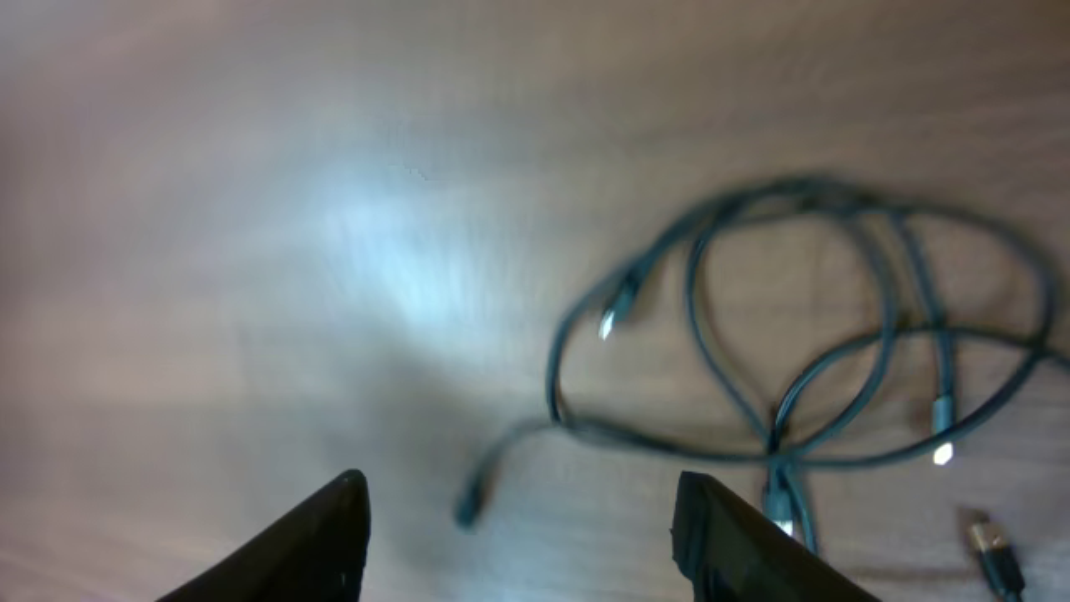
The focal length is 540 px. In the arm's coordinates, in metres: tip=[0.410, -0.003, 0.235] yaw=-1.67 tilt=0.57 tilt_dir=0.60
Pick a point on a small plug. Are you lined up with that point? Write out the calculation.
Small plug: at (993, 550)
Where the gripper would land: (690, 360)
Offset right in the picture ≈ 0.143 m
Offset up in the picture ≈ -0.085 m
Picture right, in the arm's axes = (cos(yaw), sin(yaw)) = (cos(-1.67), sin(-1.67)) = (-0.099, -0.995)
Picture up, in the arm's axes = (-sin(yaw), cos(yaw)) = (0.995, -0.099)
Move = offset right × picture right + offset up × picture up = 0.143 × (-0.099, -0.995) + (-0.085) × (0.995, -0.099) = (-0.099, -0.134) m
Goal = tip + move = (0.410, -0.003) + (-0.099, -0.134) = (0.311, -0.137) m
Length of the move = √((-0.099)² + (-0.134)²) = 0.167 m
Lined up (within 0.02 m)? 0.167 ≥ 0.02, so no
